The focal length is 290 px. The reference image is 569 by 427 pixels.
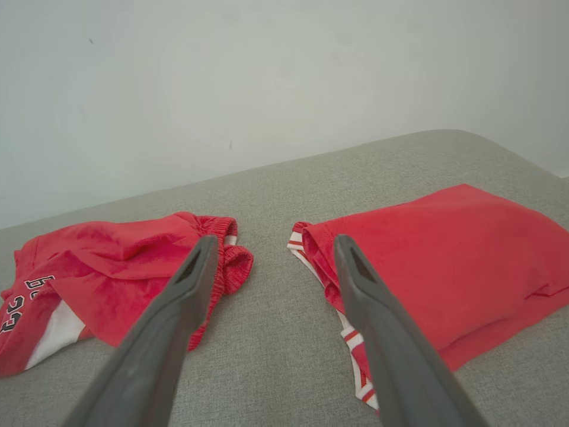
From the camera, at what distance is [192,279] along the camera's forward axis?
0.08m

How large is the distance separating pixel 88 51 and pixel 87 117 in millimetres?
124

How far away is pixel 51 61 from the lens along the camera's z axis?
1.657 ft

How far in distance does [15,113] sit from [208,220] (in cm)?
54.3

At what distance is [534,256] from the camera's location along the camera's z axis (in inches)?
8.48

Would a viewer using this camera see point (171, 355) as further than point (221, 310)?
No

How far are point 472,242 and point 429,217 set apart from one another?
38mm

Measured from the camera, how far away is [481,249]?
214 millimetres

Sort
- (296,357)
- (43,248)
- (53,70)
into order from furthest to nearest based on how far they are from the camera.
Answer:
(53,70), (43,248), (296,357)

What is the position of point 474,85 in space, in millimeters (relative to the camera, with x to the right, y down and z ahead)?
(394, -266, 591)

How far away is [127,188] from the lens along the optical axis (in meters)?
0.66

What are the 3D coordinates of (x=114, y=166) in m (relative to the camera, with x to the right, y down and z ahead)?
(-0.367, -0.102, 0.624)

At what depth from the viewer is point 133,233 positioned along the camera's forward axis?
11.14 inches

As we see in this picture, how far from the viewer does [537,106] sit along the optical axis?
24.65 inches

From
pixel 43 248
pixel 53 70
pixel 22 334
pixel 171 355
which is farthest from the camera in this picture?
pixel 53 70

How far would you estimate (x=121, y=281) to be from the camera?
26.0 cm

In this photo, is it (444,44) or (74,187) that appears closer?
(444,44)

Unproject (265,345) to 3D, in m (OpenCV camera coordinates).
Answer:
(-0.015, 0.103, 0.227)

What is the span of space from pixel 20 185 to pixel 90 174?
0.17 m

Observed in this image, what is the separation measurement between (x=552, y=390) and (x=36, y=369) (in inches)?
15.43

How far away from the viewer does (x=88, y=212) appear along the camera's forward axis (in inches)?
18.85

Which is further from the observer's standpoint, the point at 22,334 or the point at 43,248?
the point at 43,248

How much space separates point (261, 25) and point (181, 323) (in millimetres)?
559
